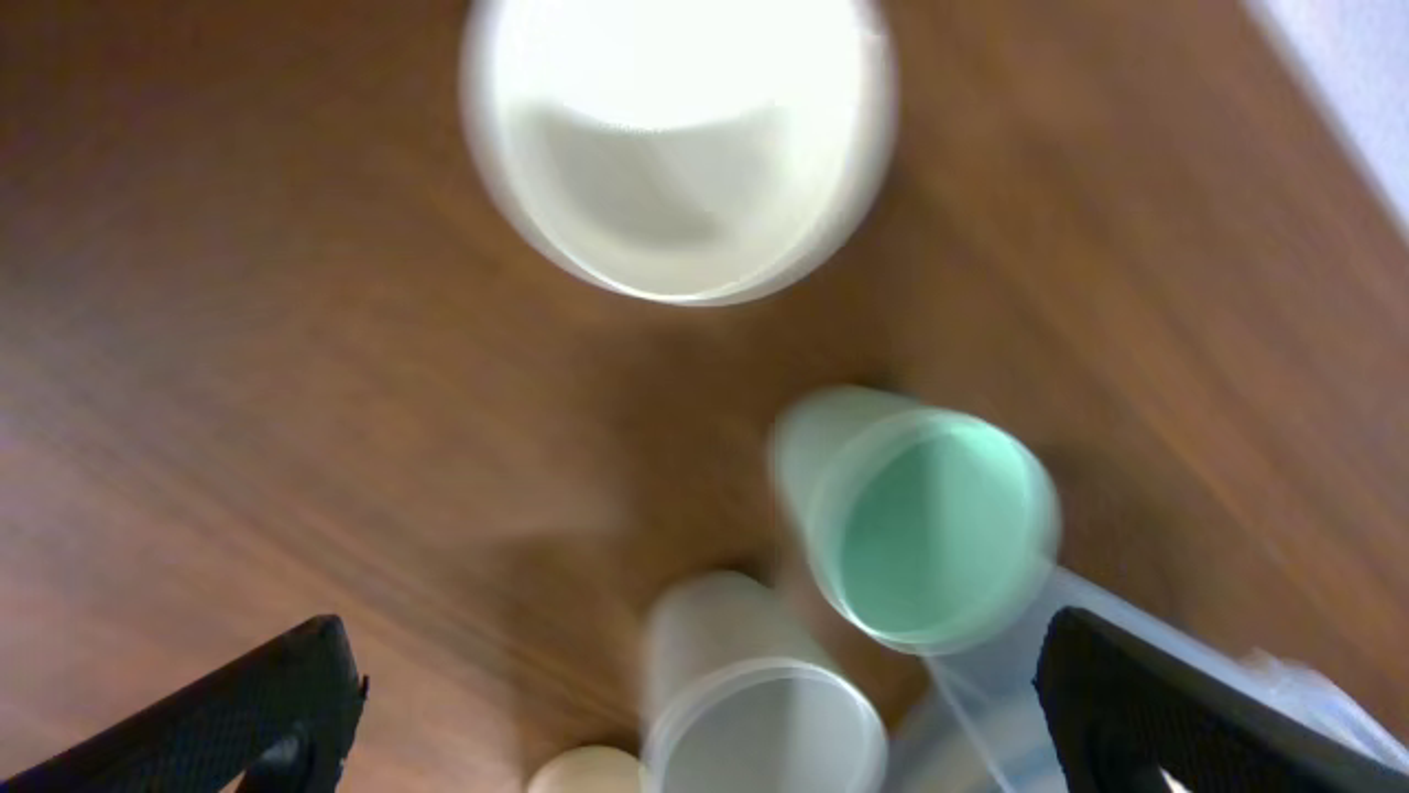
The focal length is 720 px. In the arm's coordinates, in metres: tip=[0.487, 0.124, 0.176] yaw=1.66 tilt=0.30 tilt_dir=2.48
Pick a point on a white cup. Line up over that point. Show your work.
White cup: at (760, 723)
Spot straight below the gripper: (604, 371)
Error right in the image ≈ 0.049 m
Error up in the image ≈ -0.121 m
Image right, in the arm's axes = (cos(yaw), sin(yaw)) = (cos(1.66), sin(1.66)) = (-0.089, 0.996)
Image up, in the arm's axes = (-sin(yaw), cos(yaw)) = (-0.996, -0.089)
Move = error right · image right + error up · image up = 0.049 · (-0.089, 0.996) + (-0.121) · (-0.996, -0.089) = (0.116, 0.060) m
New position = tip + move = (0.487, 0.124) + (0.116, 0.060) = (0.603, 0.184) m
Length of the move = √(0.116² + 0.060²) = 0.131 m
Lined up to begin with (within 0.02 m)? 0.131 ≥ 0.02, so no
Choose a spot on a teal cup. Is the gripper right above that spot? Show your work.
Teal cup: at (916, 494)
Spot straight below the gripper: (604, 371)
Error right in the image ≈ 0.110 m
Error up in the image ≈ -0.040 m
Image right, in the arm's axes = (cos(yaw), sin(yaw)) = (cos(1.66), sin(1.66)) = (-0.089, 0.996)
Image up, in the arm's axes = (-sin(yaw), cos(yaw)) = (-0.996, -0.089)
Move = error right · image right + error up · image up = 0.110 · (-0.089, 0.996) + (-0.040) · (-0.996, -0.089) = (0.030, 0.113) m
New position = tip + move = (0.487, 0.124) + (0.030, 0.113) = (0.517, 0.237) m
Length of the move = √(0.030² + 0.113²) = 0.117 m
Lined up (within 0.02 m)? 0.117 ≥ 0.02, so no
